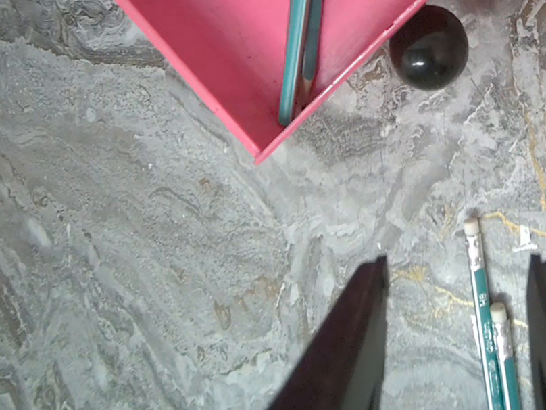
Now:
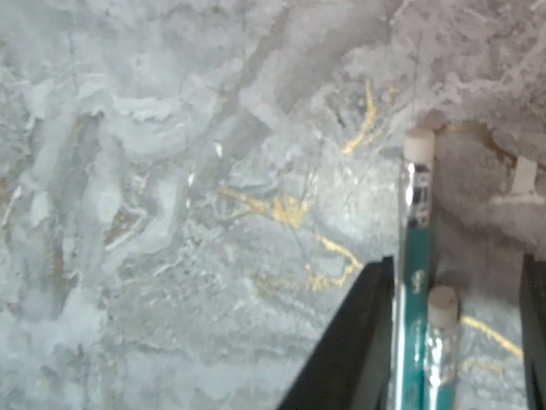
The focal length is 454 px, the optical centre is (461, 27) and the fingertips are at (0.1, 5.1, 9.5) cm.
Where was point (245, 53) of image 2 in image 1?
[385, 193]
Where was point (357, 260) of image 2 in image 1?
[454, 295]
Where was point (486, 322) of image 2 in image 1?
[523, 320]
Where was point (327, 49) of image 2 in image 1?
[422, 185]
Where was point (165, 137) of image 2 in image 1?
[352, 243]
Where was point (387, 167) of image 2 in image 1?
[459, 241]
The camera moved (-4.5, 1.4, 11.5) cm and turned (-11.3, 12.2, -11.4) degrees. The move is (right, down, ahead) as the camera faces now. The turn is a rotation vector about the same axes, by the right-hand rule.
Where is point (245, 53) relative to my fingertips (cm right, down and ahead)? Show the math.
Same point in image 1: (385, 193)
Lens distortion: small, but non-square pixels can throw off triangulation
Depth by eye ≈ 11.3 cm
Right of the camera = (x − centre x) × depth ÷ focal length = (245 − 461) × 11.3 ÷ 454 = -5.4 cm
Down from the camera = (y − centre y) × depth ÷ focal length = (53 − 27) × 11.3 ÷ 454 = 0.6 cm
From the fingertips = (right, down, depth) − fingertips = (-5.4, 0.6, 11.3) − (0.1, 5.1, 9.5) = (-5.5, -4.5, 1.8) cm
Would the fingertips close on that exact spot? no
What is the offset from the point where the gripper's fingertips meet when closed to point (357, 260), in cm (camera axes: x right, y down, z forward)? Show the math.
Same point in image 1: (454, 295)
Lens distortion: small, but non-square pixels can throw off triangulation
Depth by eye ≈ 11.4 cm
Right of the camera ≈ -2.6 cm
Down from the camera ≈ 5.5 cm
From the fingertips = (right, down, depth) − fingertips = (-2.6, 5.5, 11.4) − (0.1, 5.1, 9.5) = (-2.7, 0.4, 1.9) cm
Would the fingertips close on that exact spot? maybe
